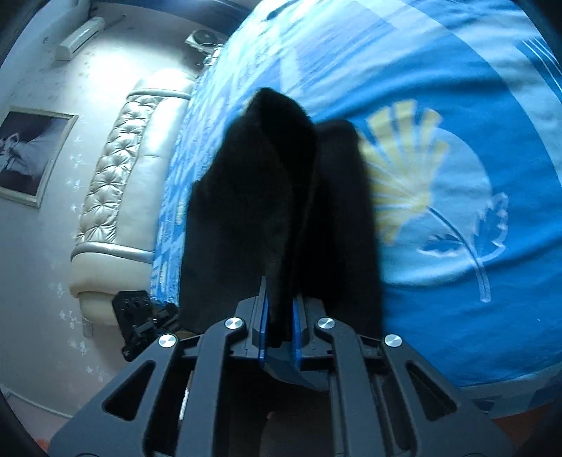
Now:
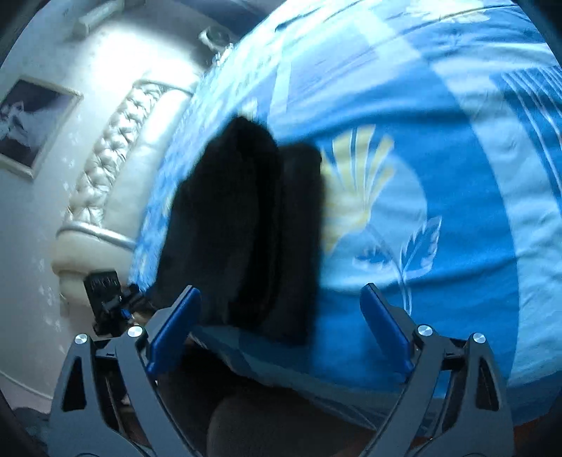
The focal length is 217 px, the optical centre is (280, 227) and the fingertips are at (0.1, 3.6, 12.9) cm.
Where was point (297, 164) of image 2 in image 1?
[334, 145]
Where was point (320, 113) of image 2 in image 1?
[346, 89]
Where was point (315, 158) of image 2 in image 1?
[353, 137]
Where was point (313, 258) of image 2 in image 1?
[372, 252]
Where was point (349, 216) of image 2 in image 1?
[405, 201]
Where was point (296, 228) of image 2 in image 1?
[346, 218]
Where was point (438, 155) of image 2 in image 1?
[488, 126]
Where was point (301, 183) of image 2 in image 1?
[343, 166]
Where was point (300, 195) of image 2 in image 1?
[344, 180]
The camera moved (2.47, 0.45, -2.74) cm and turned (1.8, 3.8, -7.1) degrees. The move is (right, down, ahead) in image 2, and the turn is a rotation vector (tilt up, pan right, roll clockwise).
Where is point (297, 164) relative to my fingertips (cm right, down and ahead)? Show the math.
Same point in image 1: (334, 145)
Lens distortion: too large to triangulate
Depth ~ 19.0 cm
Right of the camera ~ 1.5 cm
Down from the camera ~ -5.7 cm
Offset = (right, down, depth) - fingertips = (1.5, -5.7, 19.0) - (0.1, 3.6, 12.9) = (1.4, -9.3, 6.1) cm
Between the fingers? no
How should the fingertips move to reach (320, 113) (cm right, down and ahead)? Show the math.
Same point in image 1: (346, 89)
Lens distortion: too large to triangulate
Depth ~ 21.9 cm
Right of the camera ~ 4.6 cm
Down from the camera ~ -13.0 cm
Offset = (right, down, depth) - fingertips = (4.6, -13.0, 21.9) - (0.1, 3.6, 12.9) = (4.5, -16.6, 9.0) cm
Between the fingers? no
